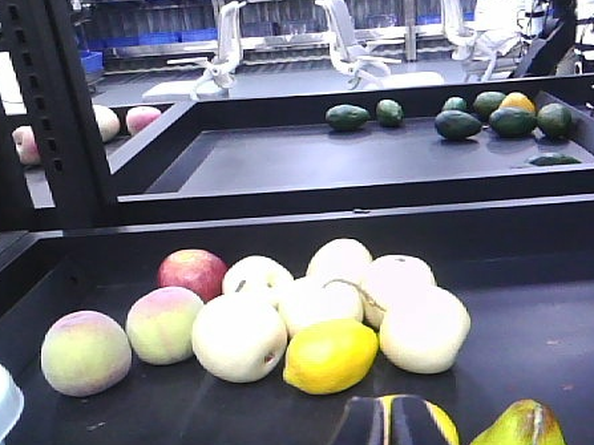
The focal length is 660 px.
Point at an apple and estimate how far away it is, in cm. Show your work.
Position in the image: (87, 356)
Endpoints: (86, 311), (86, 395)
Apparent span = 395 - 311 = 84 px
Real span: about 7.8 cm
Distance = focal length * real span / apparent span = 660 * 7.8 / 84 = 61.3 cm
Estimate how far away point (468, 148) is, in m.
1.332
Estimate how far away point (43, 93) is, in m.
0.778
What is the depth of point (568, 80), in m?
1.579
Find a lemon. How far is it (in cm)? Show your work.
Position in the image: (332, 352)
Endpoints: (286, 356), (374, 356)
Apparent span = 374 - 286 = 88 px
Real span: about 7.9 cm
Distance = focal length * real span / apparent span = 660 * 7.9 / 88 = 59.2 cm
